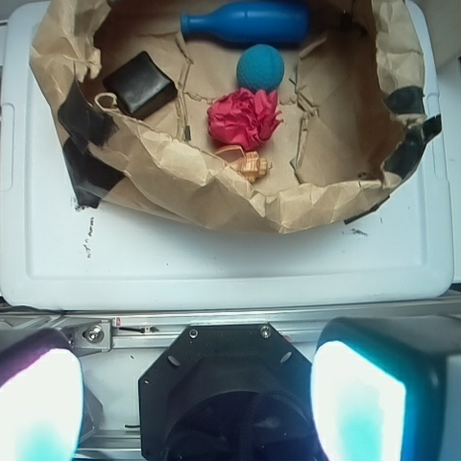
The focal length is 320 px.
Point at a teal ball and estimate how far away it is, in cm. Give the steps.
Position in the image: (260, 67)
Edges: (236, 68), (283, 68)
Size in pixels = 283 - 236 = 47 px
Actual size: about 3.8 cm
Depth = focal length * actual size / size in pixels = 320 * 3.8 / 47 = 25.9 cm
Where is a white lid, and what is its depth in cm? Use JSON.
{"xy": [212, 264], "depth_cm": 27.5}
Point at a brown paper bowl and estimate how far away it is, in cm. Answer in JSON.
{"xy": [184, 177], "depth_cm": 18.2}
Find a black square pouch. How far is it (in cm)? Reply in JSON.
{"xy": [140, 84], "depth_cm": 26.1}
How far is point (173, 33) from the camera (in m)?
0.283
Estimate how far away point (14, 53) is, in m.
0.289
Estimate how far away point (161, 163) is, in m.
0.182
